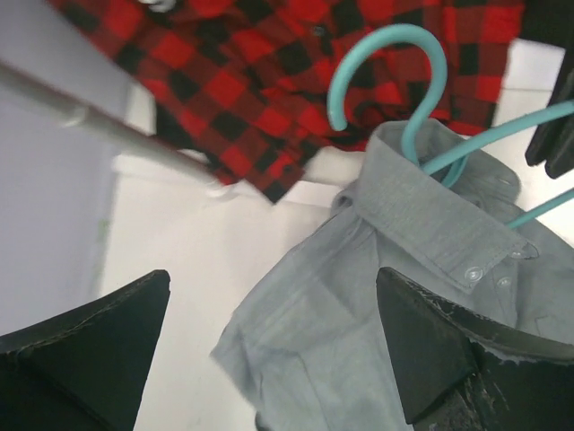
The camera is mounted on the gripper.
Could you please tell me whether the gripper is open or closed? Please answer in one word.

Open

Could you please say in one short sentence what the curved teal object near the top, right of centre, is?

It is the hook of a clothes hanger.

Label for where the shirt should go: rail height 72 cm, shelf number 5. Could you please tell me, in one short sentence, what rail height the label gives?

The label gives a rail height of 72 cm.

Is point (439, 371) at a shallower depth than the spot at (430, 215)?

Yes

Find the distance between point (368, 81) and the camera.

Approx. 0.415 m

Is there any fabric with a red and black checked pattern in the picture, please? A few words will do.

Yes, there is.

